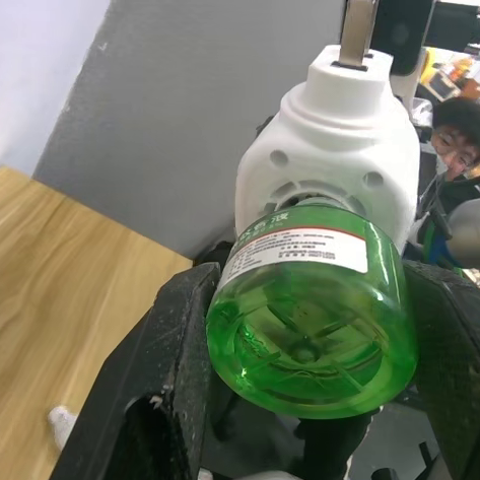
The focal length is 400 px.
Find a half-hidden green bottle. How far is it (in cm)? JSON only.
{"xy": [312, 332], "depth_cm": 8.2}
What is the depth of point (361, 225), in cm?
9.0
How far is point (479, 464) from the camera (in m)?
0.062
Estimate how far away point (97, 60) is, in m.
0.653
